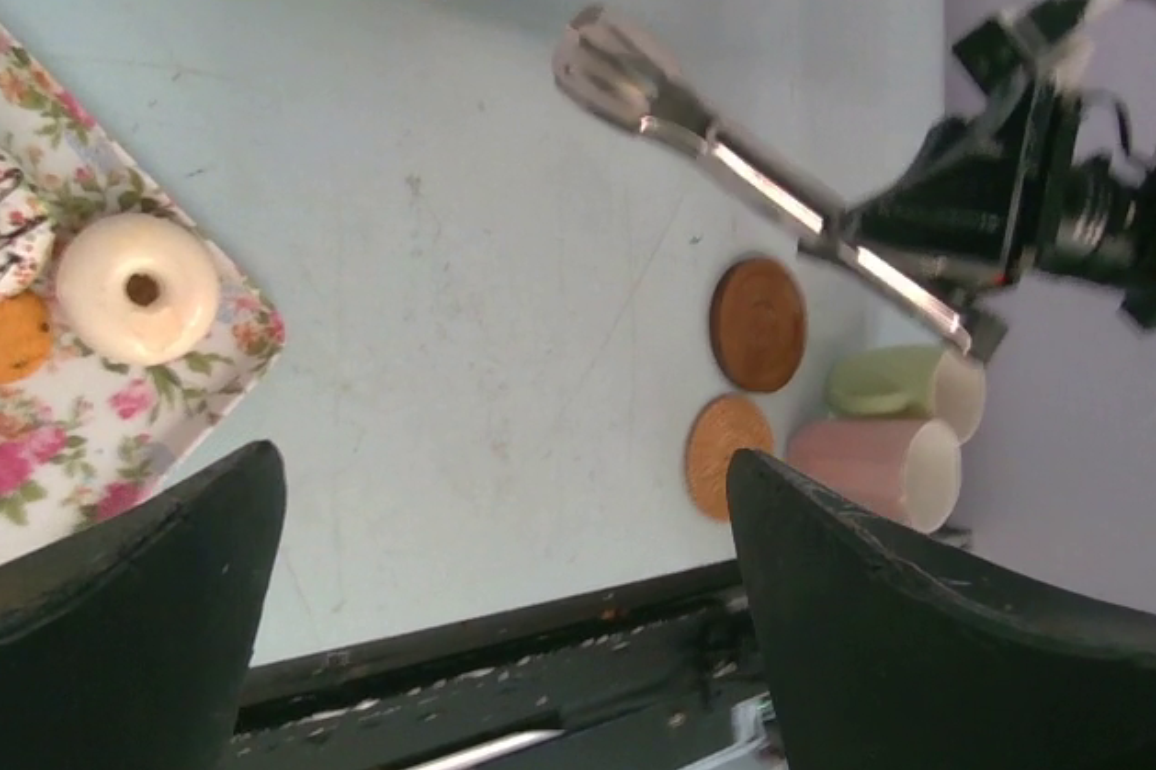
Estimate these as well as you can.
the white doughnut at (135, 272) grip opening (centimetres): 6.8
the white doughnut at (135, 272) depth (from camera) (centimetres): 35.7
